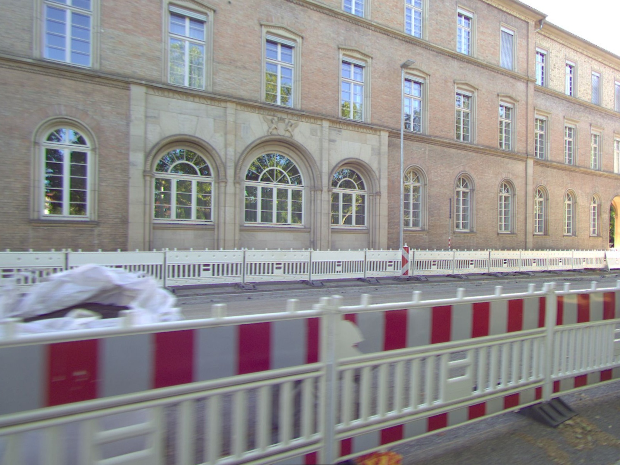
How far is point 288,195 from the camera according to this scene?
1475 cm

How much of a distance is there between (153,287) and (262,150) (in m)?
6.36

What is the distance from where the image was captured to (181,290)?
1005cm

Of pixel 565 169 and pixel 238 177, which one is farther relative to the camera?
pixel 565 169

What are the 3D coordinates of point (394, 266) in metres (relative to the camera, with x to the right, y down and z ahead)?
(3.11, 1.19, 13.94)

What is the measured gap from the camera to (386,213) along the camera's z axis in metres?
16.3

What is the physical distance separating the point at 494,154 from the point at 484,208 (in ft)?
9.32

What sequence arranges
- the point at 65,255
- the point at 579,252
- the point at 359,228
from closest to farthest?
1. the point at 65,255
2. the point at 359,228
3. the point at 579,252

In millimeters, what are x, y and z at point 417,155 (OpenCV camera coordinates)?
(4901, -3363, 17155)

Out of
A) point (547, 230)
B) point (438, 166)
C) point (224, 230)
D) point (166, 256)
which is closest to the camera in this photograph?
point (166, 256)

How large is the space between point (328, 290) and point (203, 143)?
6226mm

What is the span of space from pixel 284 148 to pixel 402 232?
6346mm

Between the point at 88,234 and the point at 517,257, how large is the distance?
1714 centimetres

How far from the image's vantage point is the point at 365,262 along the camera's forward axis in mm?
13296

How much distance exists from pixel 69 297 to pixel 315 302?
555 centimetres

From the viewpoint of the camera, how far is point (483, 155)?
1925 centimetres

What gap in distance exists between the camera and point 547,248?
60.2 feet

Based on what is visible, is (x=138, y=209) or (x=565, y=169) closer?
(x=138, y=209)

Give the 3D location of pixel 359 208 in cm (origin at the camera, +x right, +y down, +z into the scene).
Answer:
(219, -100, 1663)

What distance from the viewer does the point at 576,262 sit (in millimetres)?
19494

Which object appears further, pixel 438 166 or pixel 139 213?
pixel 438 166

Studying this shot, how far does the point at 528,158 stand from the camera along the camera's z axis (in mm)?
20755

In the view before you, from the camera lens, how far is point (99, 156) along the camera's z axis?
1154cm
